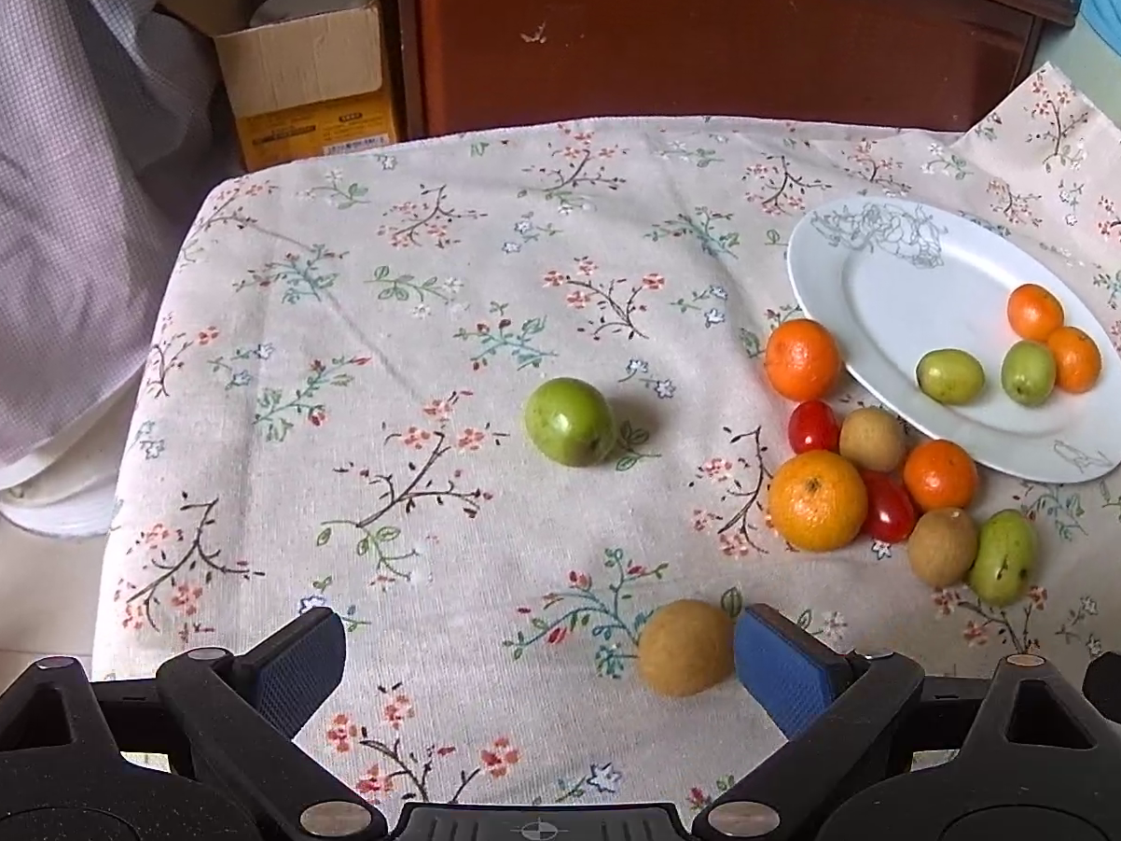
the white plate at (885, 289) or the brown kiwi at (686, 646) nearer to camera the brown kiwi
Hey, how wide's the lone green fruit at (567, 421)? Round it. about 3 centimeters
Which one is farther, camera-wise: the lone green fruit at (567, 421) or the cardboard box at (302, 69)? the cardboard box
The wooden cabinet at (716, 8) is how far from the camera? Round it. about 35 centimeters
